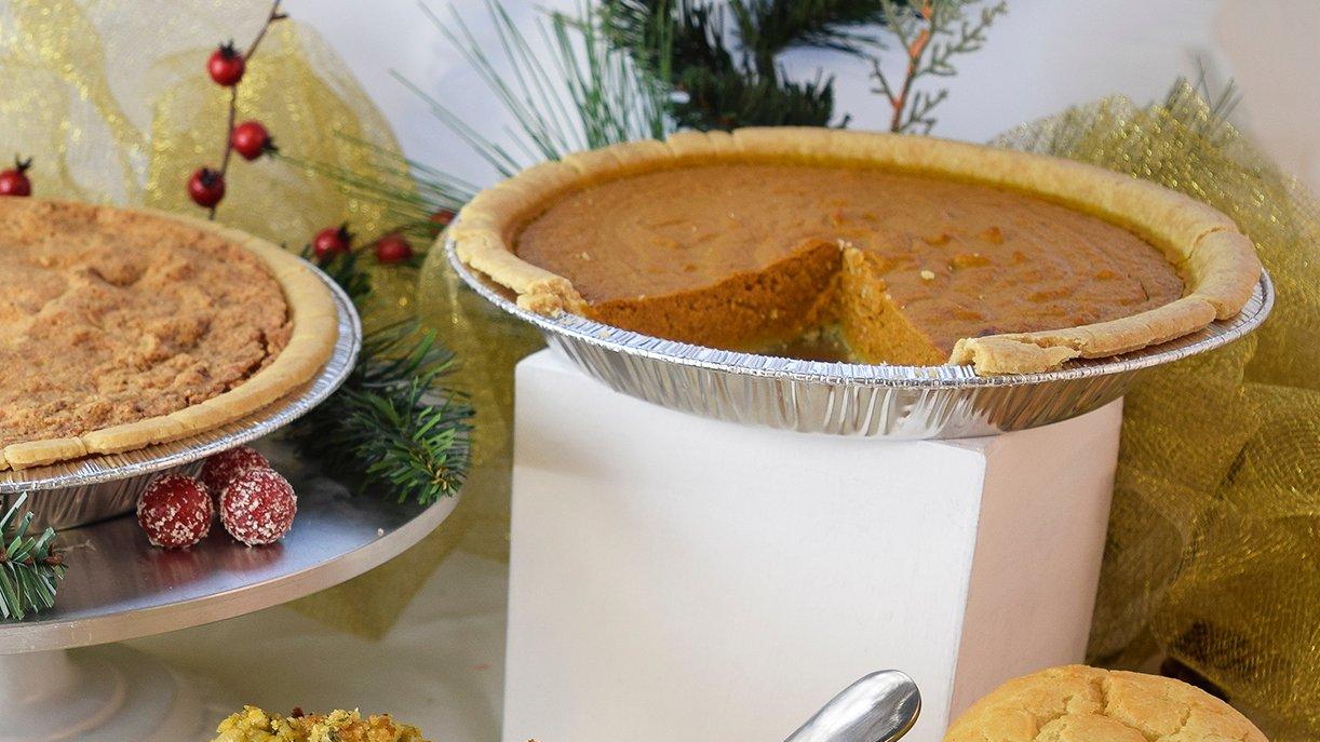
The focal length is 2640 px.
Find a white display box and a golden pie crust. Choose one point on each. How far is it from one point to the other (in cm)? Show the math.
White display box: at (780, 590), depth ≈ 77.7 cm
Golden pie crust: at (862, 244), depth ≈ 82.3 cm
Offset in the image plane ≈ 11.4 cm
Depth offset = 82.3 − 77.7 = 4.6 cm
Straight-line distance = √(offset in the image plane² + depth offset²) = √(11.4² + 4.6²) = 12.3 cm
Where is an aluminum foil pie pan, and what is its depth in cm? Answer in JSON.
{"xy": [38, 483], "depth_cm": 72.4}
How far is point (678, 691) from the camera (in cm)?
80.9
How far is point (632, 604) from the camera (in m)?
0.81
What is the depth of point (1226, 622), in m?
0.85
